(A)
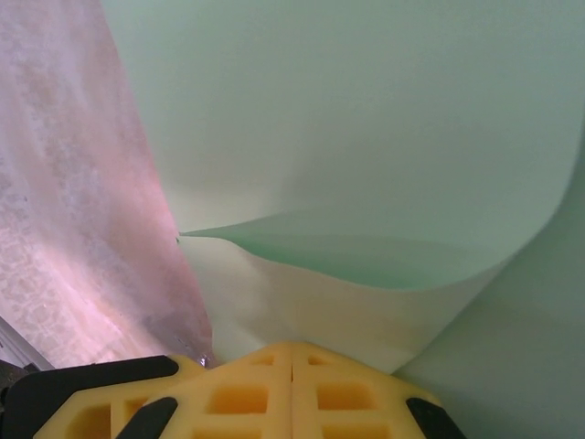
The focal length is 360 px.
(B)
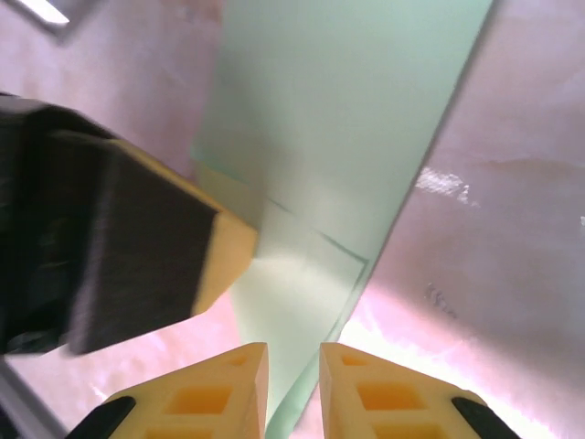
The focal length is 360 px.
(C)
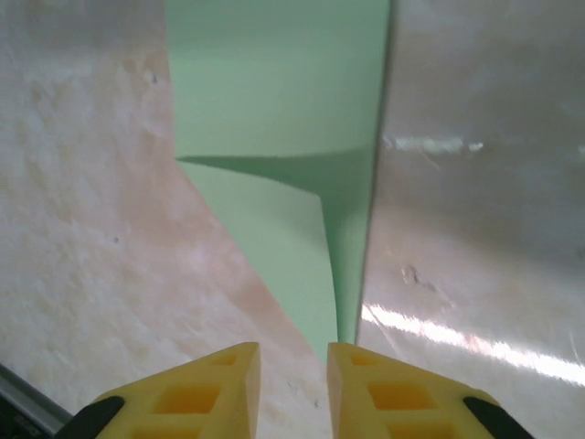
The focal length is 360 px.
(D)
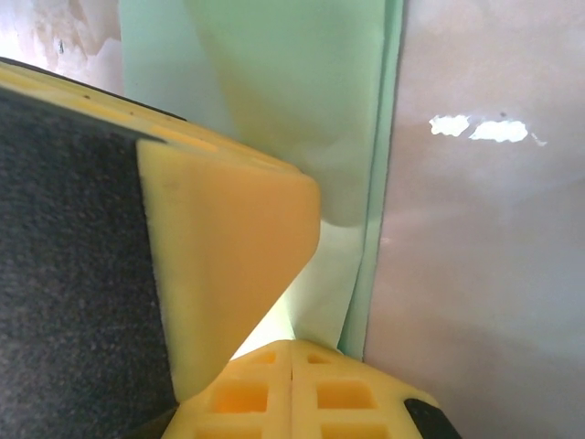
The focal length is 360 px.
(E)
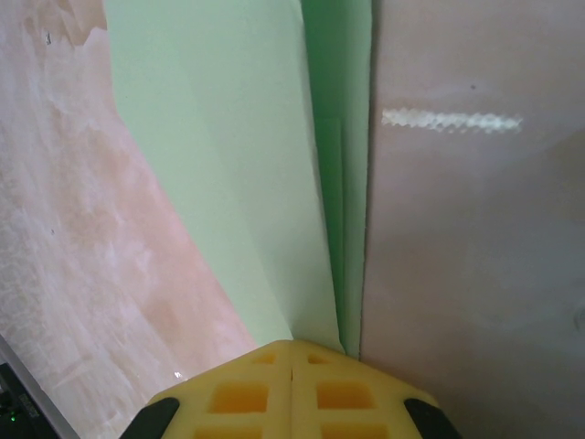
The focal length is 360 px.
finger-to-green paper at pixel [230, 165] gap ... 53 millimeters.
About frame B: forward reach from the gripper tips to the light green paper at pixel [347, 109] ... 59 millimeters.
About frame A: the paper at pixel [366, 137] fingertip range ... 62 millimeters.
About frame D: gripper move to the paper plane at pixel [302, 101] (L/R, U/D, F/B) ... Right by 1 millimeter, then up by 63 millimeters, then forward by 12 millimeters.
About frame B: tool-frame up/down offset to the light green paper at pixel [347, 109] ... Up by 54 millimeters.
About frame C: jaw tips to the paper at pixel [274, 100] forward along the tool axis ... 85 millimeters.
